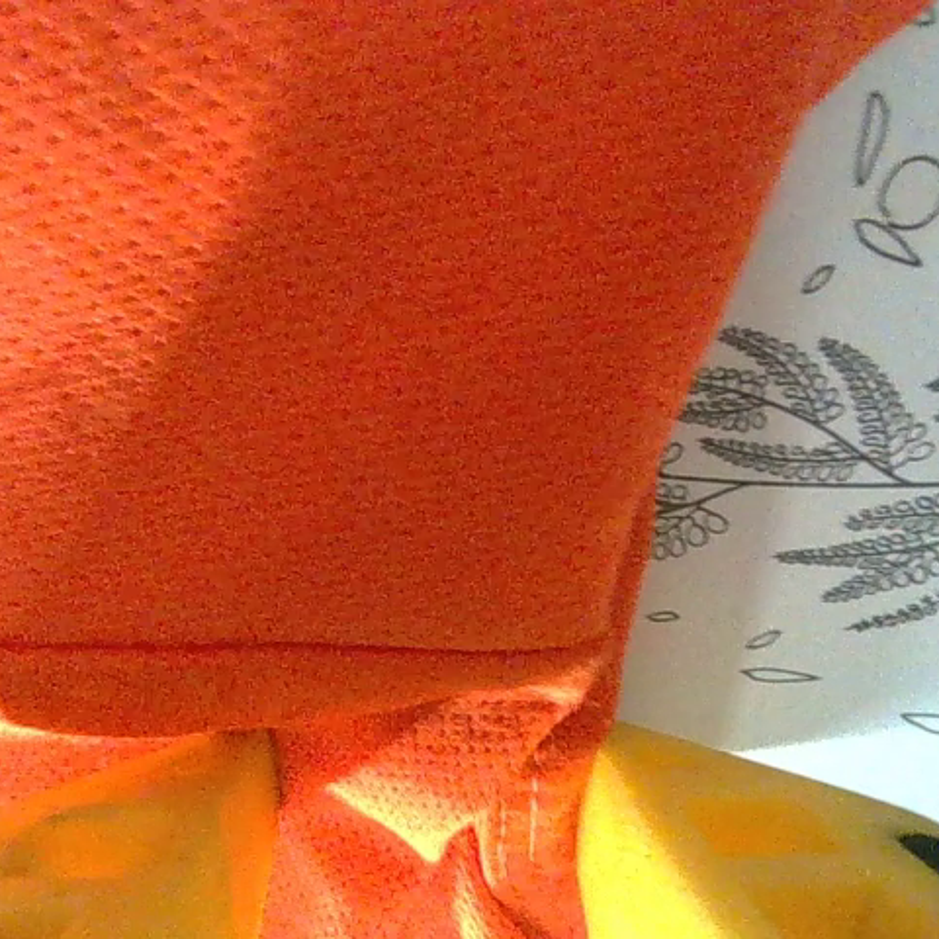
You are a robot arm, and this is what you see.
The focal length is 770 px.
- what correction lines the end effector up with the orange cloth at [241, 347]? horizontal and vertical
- left: 0.016 metres, then up: 0.053 metres
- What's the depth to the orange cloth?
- ~0.066 metres
